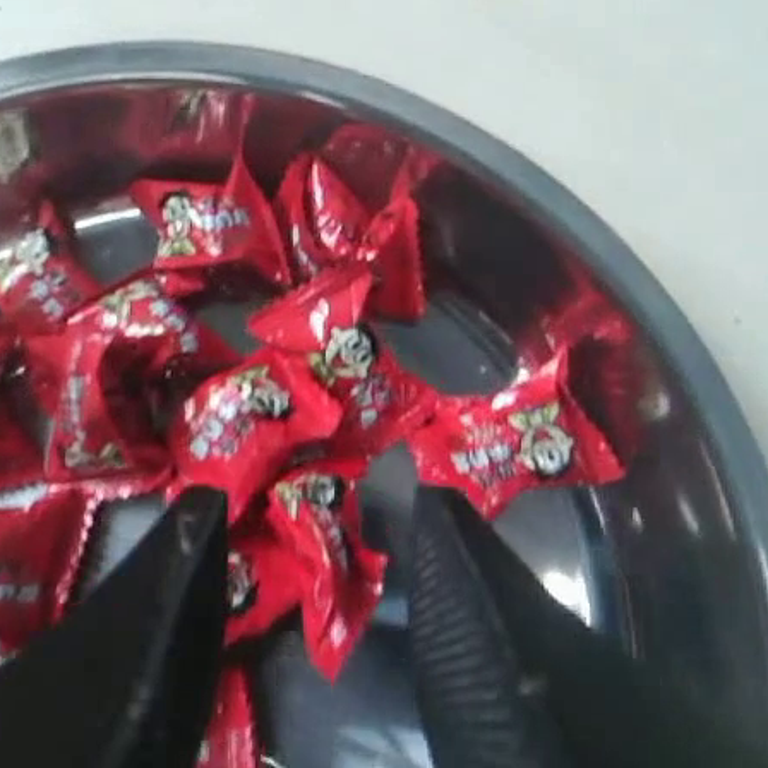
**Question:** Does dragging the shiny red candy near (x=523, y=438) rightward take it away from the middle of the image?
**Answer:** yes

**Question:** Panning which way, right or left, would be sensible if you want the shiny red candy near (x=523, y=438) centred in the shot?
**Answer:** right

